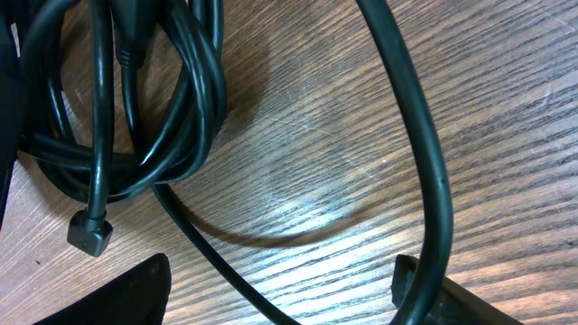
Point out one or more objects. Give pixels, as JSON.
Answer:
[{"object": "thicker strand", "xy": [424, 181]}, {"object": "thin strand", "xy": [226, 265]}, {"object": "coil", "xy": [154, 117]}]

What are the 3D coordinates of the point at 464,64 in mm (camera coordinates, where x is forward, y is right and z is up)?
(86, 53, 29)

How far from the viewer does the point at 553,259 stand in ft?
0.32

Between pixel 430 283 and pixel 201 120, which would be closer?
pixel 430 283

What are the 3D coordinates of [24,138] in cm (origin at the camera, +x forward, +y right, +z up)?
(13.1, -11.8, 1.1)

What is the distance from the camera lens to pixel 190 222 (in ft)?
0.49

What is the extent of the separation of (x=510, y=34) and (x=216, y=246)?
0.14m

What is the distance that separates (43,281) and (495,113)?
308 mm

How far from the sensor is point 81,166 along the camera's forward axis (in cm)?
12.9

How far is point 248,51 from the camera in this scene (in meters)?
0.10

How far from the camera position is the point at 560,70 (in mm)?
79

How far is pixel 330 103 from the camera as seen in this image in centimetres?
10.3

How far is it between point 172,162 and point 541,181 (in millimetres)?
128

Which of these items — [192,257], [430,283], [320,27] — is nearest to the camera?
[430,283]

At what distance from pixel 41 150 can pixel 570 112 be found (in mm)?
197

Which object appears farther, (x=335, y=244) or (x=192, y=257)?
(x=192, y=257)

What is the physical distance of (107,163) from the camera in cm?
11.3

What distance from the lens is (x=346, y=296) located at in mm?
133
